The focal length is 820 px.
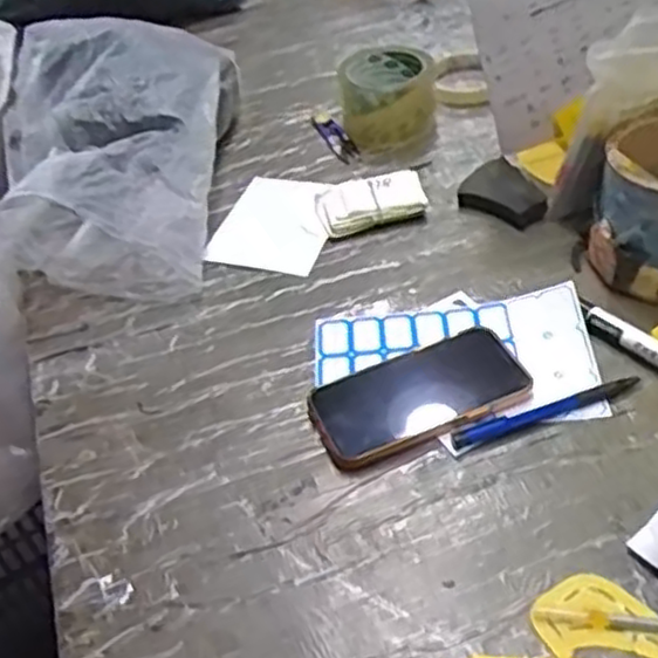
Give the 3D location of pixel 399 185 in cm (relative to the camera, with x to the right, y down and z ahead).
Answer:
(6.5, -13.1, 75.9)

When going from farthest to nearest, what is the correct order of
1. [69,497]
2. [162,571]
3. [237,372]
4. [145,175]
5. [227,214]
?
1. [227,214]
2. [145,175]
3. [237,372]
4. [69,497]
5. [162,571]

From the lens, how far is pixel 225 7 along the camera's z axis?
1165mm

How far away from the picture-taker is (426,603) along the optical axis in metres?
0.471

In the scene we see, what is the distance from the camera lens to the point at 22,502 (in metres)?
0.731

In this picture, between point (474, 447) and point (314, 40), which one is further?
point (314, 40)

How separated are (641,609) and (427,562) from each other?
12.0 centimetres

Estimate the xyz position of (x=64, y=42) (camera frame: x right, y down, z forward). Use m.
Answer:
(-0.252, -0.273, 0.788)

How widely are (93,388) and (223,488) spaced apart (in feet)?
0.491

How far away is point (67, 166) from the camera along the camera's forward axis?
675 millimetres

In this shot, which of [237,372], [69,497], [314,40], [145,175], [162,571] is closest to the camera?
[162,571]

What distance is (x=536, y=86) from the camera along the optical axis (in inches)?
29.76

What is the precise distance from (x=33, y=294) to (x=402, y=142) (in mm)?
388

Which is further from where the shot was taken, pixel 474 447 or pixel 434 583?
pixel 474 447

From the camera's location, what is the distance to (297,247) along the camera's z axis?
734 millimetres

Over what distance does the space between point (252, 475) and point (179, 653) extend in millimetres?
126

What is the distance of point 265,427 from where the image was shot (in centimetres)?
58.1

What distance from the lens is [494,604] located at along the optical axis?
1.537 feet

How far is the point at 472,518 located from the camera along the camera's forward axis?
0.509 meters

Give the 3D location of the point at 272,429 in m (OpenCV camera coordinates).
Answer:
(-0.040, 0.070, 0.580)

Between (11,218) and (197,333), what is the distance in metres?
0.177

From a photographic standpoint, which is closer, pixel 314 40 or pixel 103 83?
pixel 103 83

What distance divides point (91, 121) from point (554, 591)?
1.782ft
